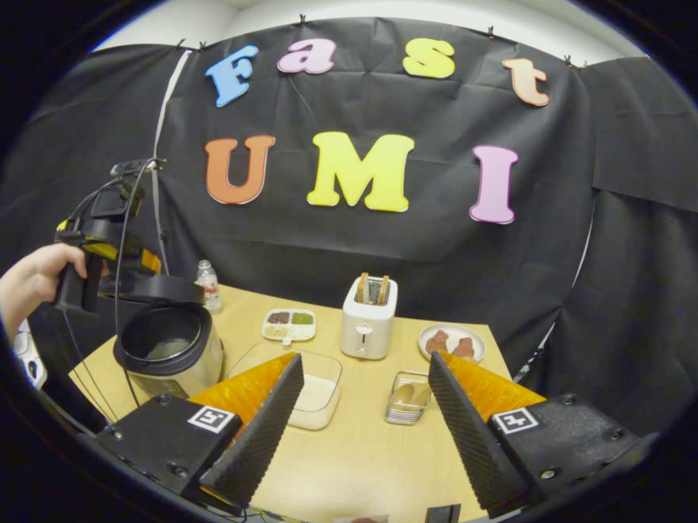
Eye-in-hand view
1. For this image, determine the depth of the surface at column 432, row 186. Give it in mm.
799 millimetres
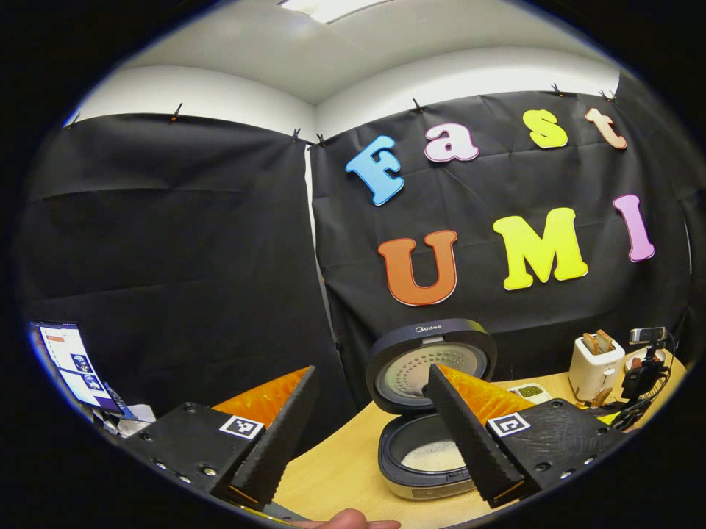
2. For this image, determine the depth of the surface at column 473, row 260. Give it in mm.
750 millimetres
